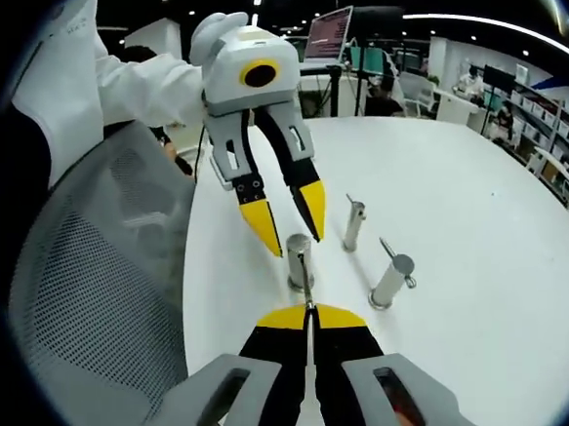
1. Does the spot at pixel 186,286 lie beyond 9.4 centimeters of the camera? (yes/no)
Yes.
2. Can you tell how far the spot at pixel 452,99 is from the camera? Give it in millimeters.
Around 2089 millimeters.
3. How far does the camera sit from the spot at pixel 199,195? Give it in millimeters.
Around 329 millimeters.
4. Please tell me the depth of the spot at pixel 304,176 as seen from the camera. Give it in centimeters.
Around 16.3 centimeters.
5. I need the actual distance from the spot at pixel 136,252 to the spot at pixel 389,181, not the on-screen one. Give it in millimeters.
Around 398 millimeters.
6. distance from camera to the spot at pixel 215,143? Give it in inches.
Around 5.9 inches.
